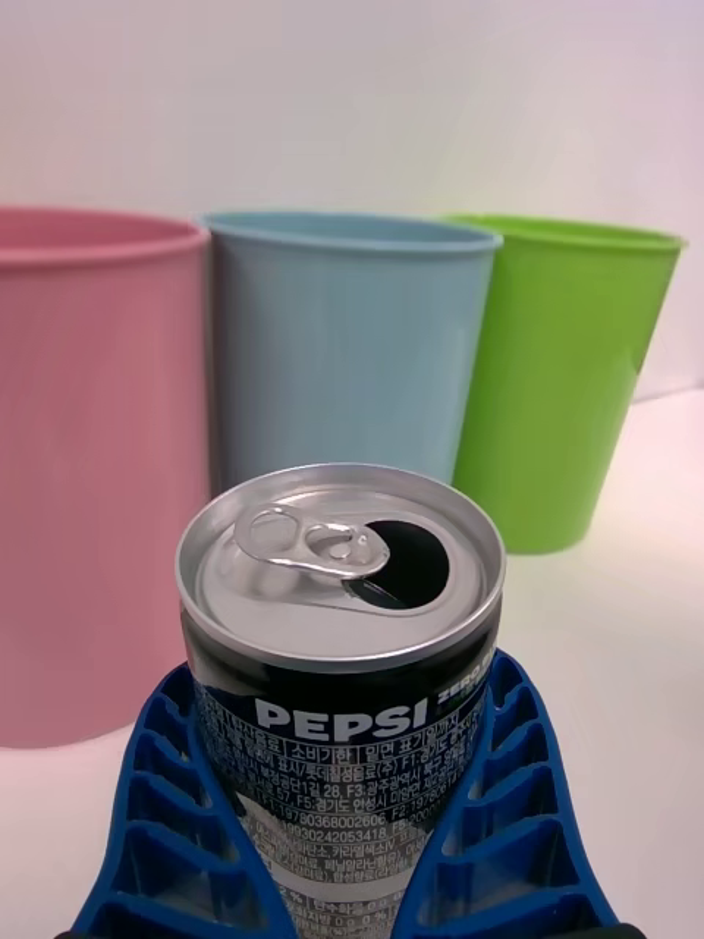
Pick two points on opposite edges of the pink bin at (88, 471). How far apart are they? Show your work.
Physical size ~ 26.1 cm
Edges: (104, 213), (104, 734)
Size in the image = 734 - 213 = 521 px
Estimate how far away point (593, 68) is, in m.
0.46
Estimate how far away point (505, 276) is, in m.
0.34
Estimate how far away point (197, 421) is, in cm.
26.6
